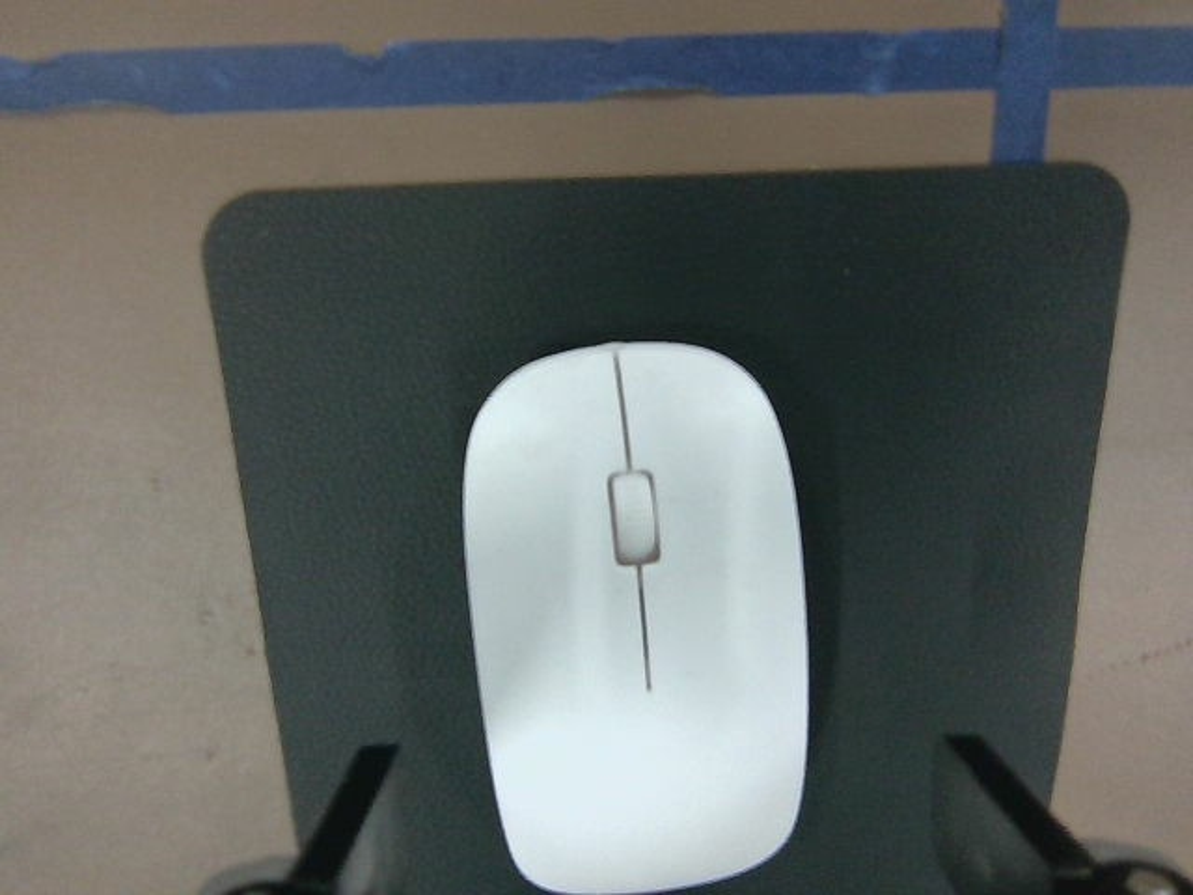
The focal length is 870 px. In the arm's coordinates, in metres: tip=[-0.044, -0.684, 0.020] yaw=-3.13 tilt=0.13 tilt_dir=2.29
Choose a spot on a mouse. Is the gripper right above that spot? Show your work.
Mouse: pixel (636, 550)
Where the gripper would land: (664, 762)
Offset right in the picture ≈ -0.005 m
Offset up in the picture ≈ 0.045 m
Picture right, in the arm's axes = (cos(yaw), sin(yaw)) = (cos(-3.13), sin(-3.13)) = (-1.000, -0.012)
Picture up, in the arm's axes = (-sin(yaw), cos(yaw)) = (0.012, -1.000)
Move = offset right × picture right + offset up × picture up = -0.005 × (-1.000, -0.012) + 0.045 × (0.012, -1.000) = (0.006, -0.045) m
Target = tip + move = (-0.044, -0.684) + (0.006, -0.045) = (-0.038, -0.729) m
Length of the move = √(0.006² + (-0.045)²) = 0.045 m
Lined up (within 0.02 m)? 0.045 ≥ 0.02, so no
